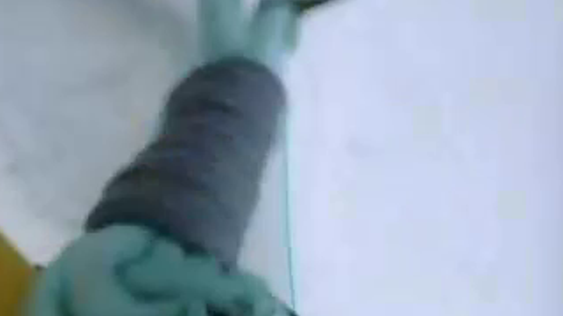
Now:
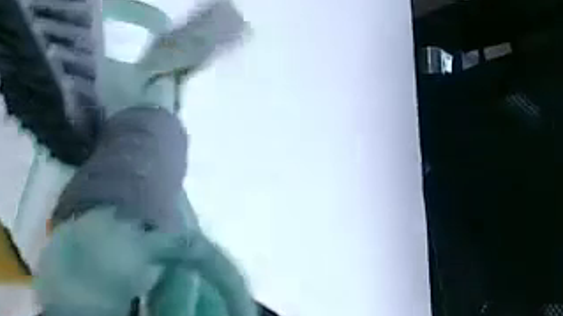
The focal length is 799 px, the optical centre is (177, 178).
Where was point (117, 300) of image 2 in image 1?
moved
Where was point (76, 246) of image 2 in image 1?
moved
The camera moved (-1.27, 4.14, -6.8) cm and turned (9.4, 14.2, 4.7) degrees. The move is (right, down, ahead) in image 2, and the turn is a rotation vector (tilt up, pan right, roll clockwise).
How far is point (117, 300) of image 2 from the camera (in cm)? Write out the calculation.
In image 1: it moved, so can't triangulate
Depth by eye ≈ 10.5 cm
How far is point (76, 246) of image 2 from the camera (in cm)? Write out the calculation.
In image 1: it moved, so can't triangulate
Depth by eye ≈ 10.4 cm
